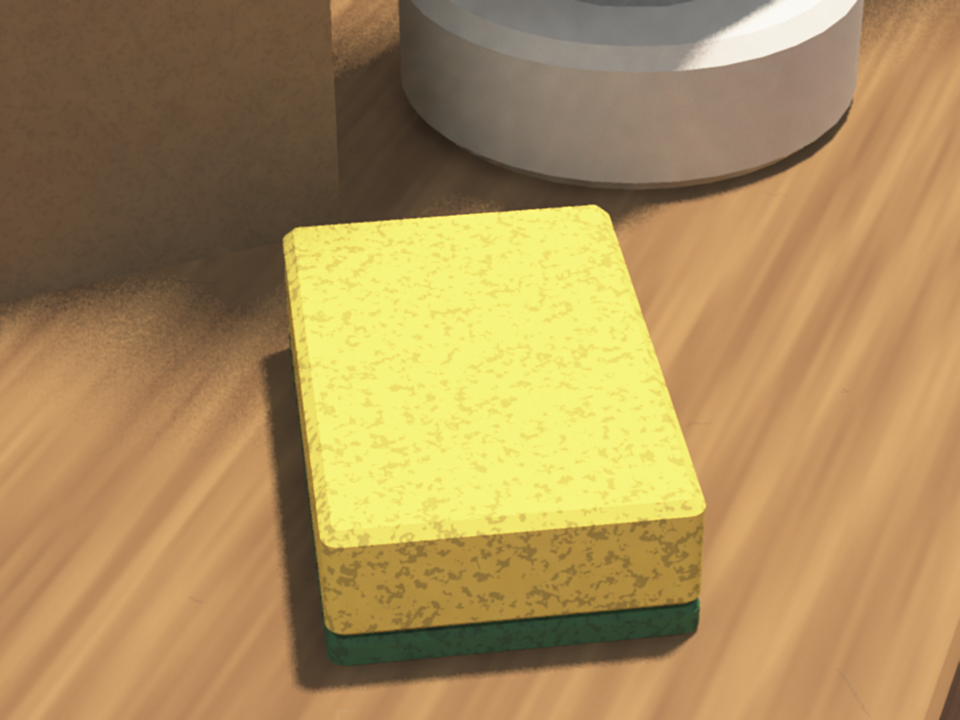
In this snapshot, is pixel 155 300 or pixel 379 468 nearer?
pixel 379 468

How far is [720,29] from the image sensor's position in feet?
1.726

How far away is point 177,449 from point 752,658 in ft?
0.389

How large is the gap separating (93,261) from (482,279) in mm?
94

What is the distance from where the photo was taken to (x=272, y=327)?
497 mm

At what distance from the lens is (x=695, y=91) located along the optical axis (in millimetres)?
523

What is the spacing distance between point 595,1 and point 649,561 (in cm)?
16.9

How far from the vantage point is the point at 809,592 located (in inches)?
16.85

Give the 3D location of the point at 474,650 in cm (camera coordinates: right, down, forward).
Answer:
(-0.1, 4.9, 41.4)

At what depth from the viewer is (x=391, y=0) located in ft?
2.023

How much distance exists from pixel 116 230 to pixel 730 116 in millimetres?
133

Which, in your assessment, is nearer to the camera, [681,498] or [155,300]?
[681,498]

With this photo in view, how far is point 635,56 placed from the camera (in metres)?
0.520

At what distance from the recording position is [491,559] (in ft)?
1.322

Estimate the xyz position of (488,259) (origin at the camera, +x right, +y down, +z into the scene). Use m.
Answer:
(0.002, -0.019, 0.464)

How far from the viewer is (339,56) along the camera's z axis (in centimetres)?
59.2

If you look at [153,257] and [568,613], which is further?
[153,257]

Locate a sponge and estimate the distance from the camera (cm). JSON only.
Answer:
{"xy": [486, 438], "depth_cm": 41.8}
